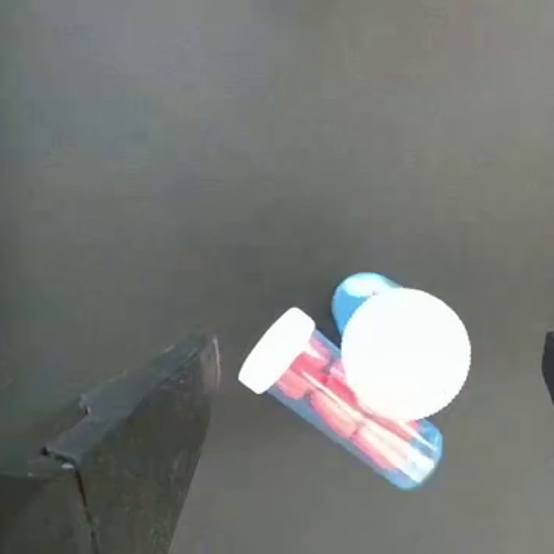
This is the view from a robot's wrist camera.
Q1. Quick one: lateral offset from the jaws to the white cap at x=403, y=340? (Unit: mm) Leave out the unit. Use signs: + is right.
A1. 4

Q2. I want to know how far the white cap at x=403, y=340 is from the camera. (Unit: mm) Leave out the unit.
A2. 118

